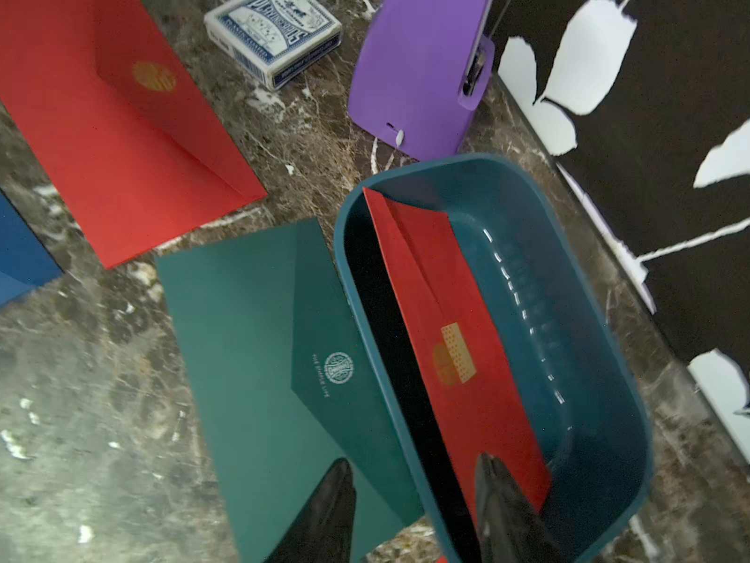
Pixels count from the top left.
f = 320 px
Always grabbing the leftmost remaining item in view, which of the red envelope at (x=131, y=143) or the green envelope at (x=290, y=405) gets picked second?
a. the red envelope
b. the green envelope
b. the green envelope
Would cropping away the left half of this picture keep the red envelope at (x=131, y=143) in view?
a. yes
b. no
b. no
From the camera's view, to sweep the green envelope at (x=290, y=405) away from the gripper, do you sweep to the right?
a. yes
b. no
b. no
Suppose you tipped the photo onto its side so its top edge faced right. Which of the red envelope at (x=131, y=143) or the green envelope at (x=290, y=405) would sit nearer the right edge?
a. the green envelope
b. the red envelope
b. the red envelope
